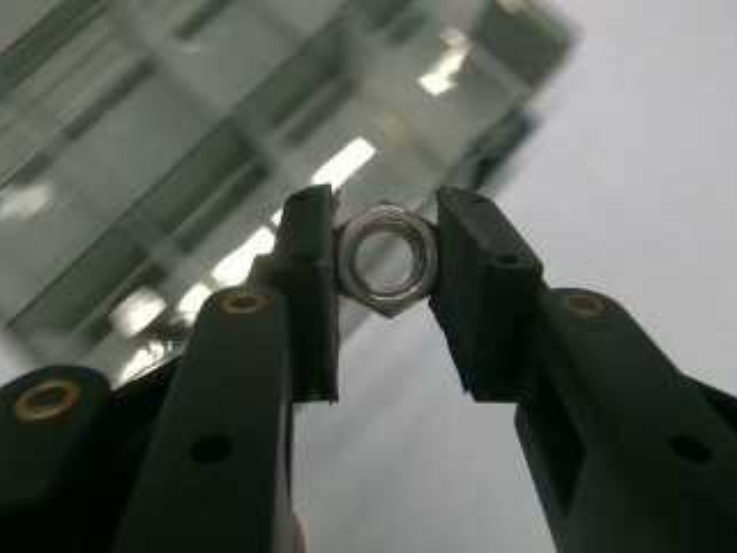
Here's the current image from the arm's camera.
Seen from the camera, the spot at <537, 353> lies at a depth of 7.9 cm.
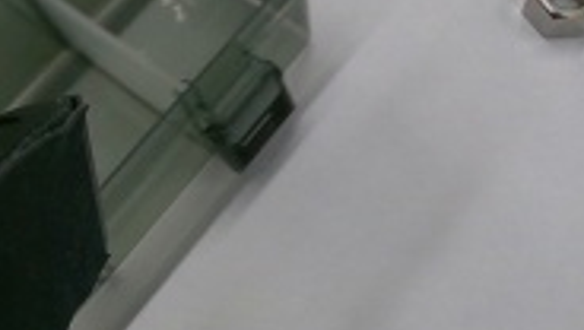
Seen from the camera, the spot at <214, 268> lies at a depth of 19.9 cm.
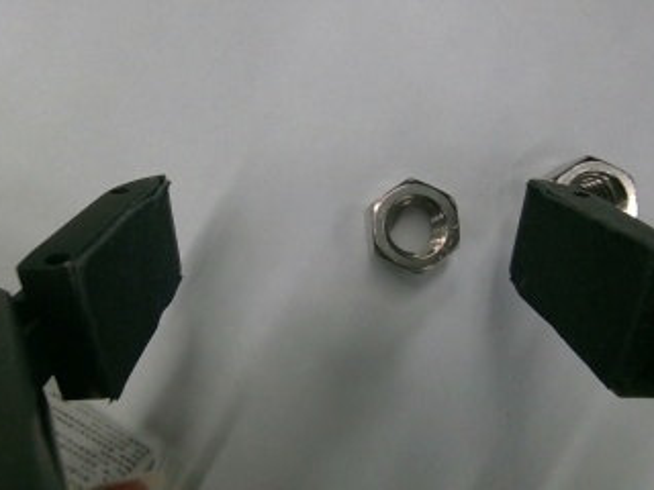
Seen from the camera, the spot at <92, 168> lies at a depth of 11.7 cm.
